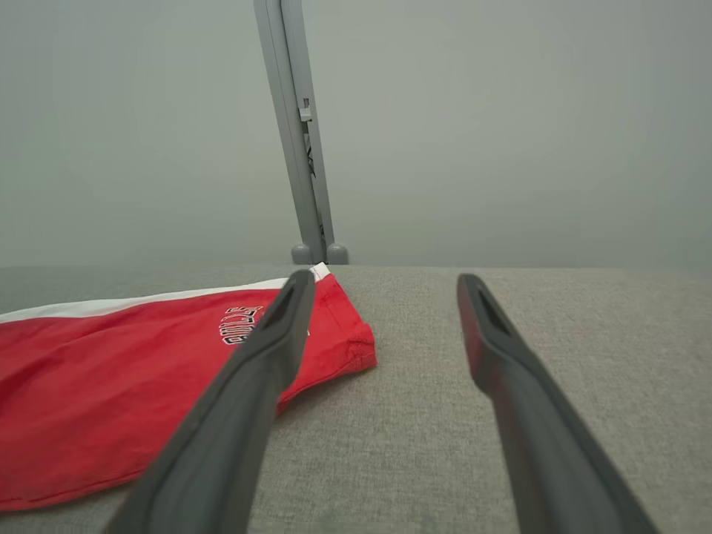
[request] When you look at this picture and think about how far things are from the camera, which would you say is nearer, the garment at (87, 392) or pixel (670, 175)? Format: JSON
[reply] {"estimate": "garment at (87, 392)"}
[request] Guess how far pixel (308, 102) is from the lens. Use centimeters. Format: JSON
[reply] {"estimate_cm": 57.1}
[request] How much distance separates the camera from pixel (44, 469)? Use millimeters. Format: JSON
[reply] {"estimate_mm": 186}
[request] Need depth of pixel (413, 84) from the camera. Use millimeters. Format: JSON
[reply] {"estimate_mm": 519}
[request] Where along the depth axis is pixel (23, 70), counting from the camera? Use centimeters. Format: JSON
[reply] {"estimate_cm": 62.0}
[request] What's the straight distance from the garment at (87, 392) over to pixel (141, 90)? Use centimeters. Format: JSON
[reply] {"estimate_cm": 56.3}
